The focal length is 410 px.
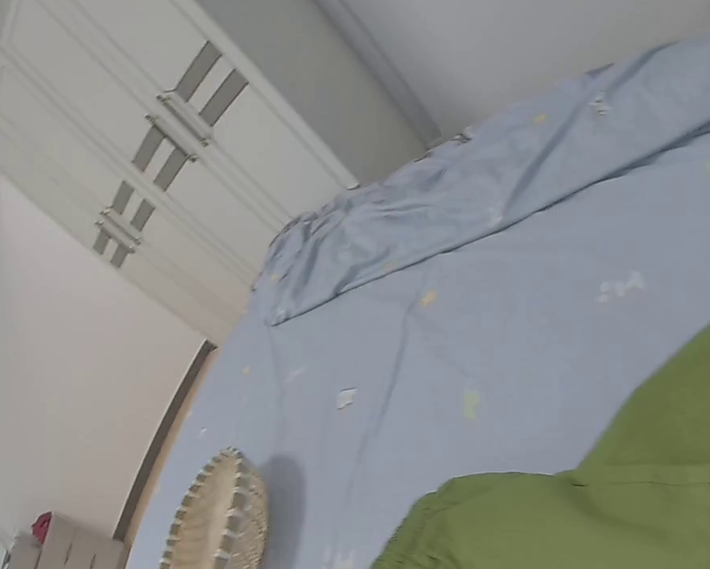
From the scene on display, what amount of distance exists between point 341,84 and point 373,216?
0.812 metres

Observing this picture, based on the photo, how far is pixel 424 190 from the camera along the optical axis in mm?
808

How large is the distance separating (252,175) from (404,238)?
0.929m

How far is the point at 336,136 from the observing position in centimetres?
140.3

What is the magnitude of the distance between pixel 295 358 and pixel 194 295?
156.2 centimetres

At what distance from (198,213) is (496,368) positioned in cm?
162.4

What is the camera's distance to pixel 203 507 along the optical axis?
673mm

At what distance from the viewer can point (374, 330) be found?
2.251 feet

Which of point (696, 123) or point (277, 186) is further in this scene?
point (277, 186)

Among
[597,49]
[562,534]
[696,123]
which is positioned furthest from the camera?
[597,49]

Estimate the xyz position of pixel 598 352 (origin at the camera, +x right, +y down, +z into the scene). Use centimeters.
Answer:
(22.1, 5.5, 33.7)

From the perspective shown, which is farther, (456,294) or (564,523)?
(456,294)

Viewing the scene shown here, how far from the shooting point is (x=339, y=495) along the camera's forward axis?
0.473 meters

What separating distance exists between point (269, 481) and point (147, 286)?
202.0 centimetres

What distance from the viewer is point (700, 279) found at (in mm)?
305

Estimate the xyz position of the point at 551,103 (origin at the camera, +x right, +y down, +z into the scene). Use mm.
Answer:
(323, -347, 702)

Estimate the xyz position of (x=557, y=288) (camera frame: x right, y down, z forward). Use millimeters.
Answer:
(226, -3, 442)

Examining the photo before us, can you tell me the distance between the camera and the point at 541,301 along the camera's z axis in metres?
0.445

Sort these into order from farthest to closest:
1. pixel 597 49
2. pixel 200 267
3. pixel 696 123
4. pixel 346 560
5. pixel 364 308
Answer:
pixel 200 267, pixel 597 49, pixel 364 308, pixel 696 123, pixel 346 560

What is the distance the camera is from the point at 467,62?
147.5cm

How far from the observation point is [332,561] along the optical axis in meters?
0.408

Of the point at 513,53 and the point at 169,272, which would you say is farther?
the point at 169,272

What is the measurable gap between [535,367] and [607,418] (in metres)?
0.106
